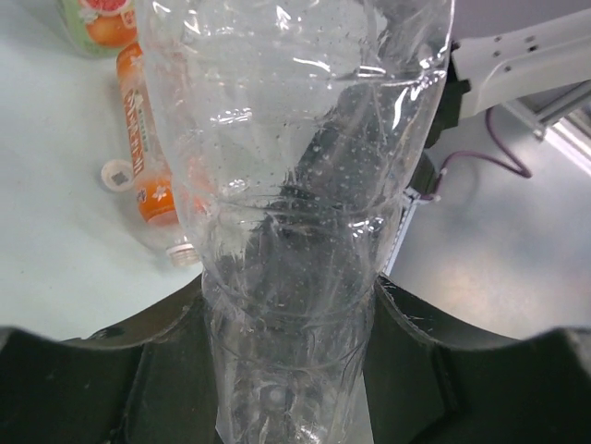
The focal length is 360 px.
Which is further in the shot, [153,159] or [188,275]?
[188,275]

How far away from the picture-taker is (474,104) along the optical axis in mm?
354

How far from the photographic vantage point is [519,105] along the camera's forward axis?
63.3 cm

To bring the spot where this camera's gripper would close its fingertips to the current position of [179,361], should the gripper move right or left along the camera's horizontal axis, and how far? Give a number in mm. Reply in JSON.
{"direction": "left", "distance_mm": 25}

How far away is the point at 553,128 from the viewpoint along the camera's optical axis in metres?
0.652

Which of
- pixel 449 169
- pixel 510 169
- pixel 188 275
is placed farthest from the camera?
pixel 510 169

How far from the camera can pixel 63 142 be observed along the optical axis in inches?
13.61

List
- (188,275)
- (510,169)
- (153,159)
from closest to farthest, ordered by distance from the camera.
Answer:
(153,159)
(188,275)
(510,169)

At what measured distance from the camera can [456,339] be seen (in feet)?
0.226

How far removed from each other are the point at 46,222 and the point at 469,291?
476mm

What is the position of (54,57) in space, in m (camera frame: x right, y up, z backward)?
(-0.253, 0.172, -0.369)

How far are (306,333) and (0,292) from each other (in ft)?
1.074

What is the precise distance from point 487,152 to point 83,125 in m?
0.552

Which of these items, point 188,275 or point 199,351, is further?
point 188,275

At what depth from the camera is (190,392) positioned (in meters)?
0.090

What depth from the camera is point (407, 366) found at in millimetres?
79

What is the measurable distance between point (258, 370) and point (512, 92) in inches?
14.97

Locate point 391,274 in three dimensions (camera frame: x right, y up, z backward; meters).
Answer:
(0.111, -0.059, -0.429)

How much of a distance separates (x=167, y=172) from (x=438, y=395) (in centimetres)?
29.4

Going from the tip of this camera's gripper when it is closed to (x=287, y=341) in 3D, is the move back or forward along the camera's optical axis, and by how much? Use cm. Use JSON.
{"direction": "back", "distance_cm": 7.3}

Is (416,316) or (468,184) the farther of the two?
(468,184)

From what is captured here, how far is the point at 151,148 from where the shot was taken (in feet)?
1.039

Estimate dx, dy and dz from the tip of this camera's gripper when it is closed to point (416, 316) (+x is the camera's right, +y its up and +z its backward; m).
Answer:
(0.030, -0.004, 0.063)

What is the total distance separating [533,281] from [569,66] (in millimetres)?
306

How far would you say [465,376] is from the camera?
0.170 feet

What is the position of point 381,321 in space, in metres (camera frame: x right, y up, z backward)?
(0.024, -0.027, -0.102)

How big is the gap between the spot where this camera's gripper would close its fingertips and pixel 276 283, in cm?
7.3
